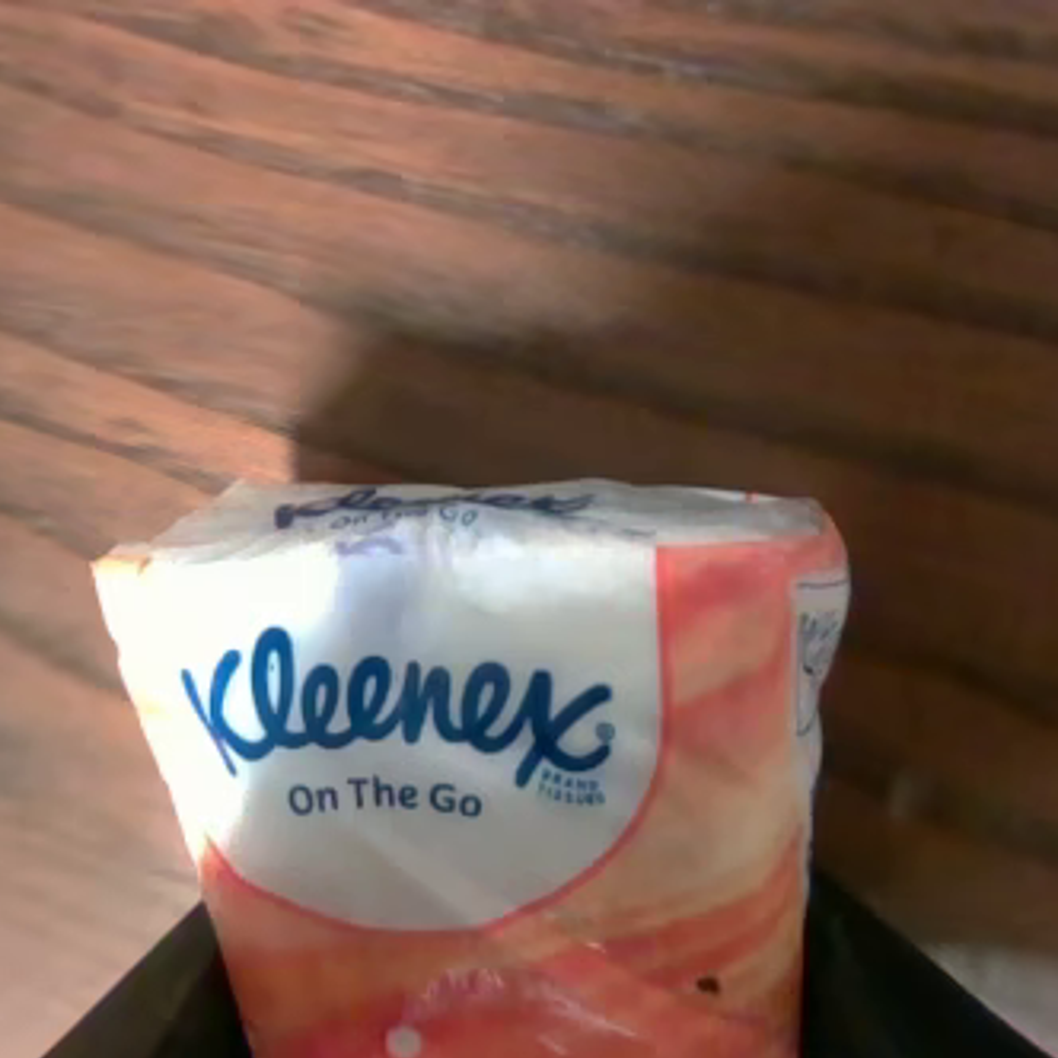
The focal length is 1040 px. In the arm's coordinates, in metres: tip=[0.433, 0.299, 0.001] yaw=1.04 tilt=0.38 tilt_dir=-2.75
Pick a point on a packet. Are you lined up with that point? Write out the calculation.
Packet: pixel (479, 683)
Spot straight below the gripper: (491, 948)
Error right in the image ~ 0.005 m
Error up in the image ~ 0.031 m
Image right, in the arm's axes = (cos(yaw), sin(yaw)) = (cos(1.04), sin(1.04)) = (0.506, 0.862)
Image up, in the arm's axes = (-sin(yaw), cos(yaw)) = (-0.862, 0.506)
Move = error right * image right + error up * image up = 0.005 * (0.506, 0.862) + 0.031 * (-0.862, 0.506) = (-0.024, 0.020) m
New position = tip + move = (0.433, 0.299) + (-0.024, 0.020) = (0.409, 0.319) m
Distance to move = sqrt((-0.024)**2 + 0.020**2) = 0.031 m
Lined up (within 0.02 m)? 0.031 >= 0.02, so no
